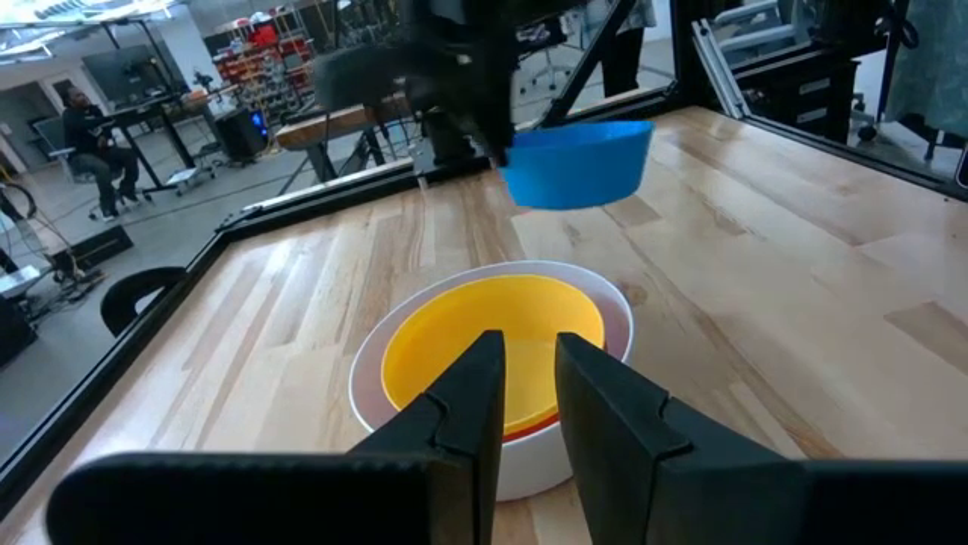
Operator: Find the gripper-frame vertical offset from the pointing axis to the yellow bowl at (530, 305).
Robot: down by 6.4 cm
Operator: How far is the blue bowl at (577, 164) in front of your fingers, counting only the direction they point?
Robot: 22.9 cm
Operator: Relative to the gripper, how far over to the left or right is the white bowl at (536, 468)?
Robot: right by 1.2 cm
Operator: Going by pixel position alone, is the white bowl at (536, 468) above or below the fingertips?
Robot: below
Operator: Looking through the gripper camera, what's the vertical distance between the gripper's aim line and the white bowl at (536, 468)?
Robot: down by 10.6 cm
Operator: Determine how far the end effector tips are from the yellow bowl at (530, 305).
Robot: 19.6 cm
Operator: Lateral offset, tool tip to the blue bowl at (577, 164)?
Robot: right by 4.7 cm
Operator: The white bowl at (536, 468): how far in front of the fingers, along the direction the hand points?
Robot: 8.8 cm
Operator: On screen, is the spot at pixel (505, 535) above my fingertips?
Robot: no
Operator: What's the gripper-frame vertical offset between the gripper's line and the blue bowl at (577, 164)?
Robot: up by 1.6 cm
